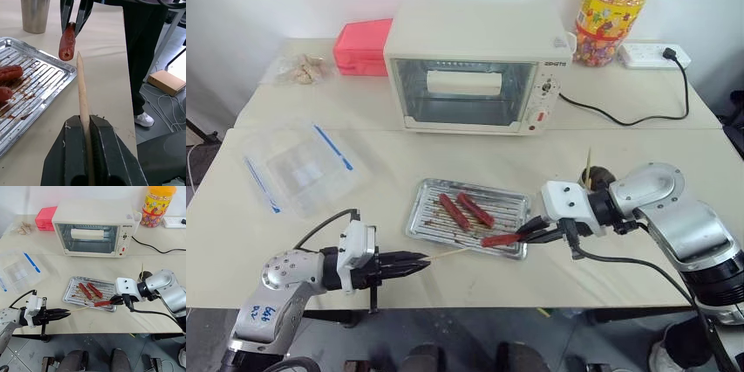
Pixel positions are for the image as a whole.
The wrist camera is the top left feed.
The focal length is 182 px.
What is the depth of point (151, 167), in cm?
37.7
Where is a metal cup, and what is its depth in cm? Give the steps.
Position in the image: (35, 15)
Opposite edges: (22, 16), (47, 16)
Span in the image = 47 - 22 = 25 px
Physical span ~ 5.0 cm
Depth = focal length * physical span / span in the image = 182 * 5.0 / 25 = 36.4 cm
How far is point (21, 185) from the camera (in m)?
0.135
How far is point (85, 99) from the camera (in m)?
0.116
